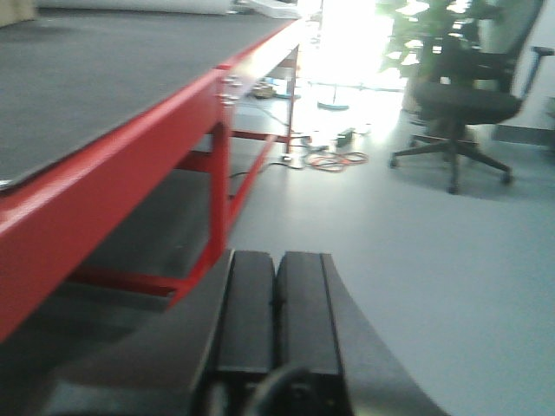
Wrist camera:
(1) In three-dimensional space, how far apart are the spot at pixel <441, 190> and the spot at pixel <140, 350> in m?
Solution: 2.44
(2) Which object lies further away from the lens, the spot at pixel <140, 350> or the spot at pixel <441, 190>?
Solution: spot at pixel <441, 190>
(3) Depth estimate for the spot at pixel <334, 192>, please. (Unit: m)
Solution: 2.23
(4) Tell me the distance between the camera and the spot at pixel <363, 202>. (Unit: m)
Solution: 2.16
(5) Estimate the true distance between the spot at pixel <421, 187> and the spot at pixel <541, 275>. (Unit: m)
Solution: 0.77
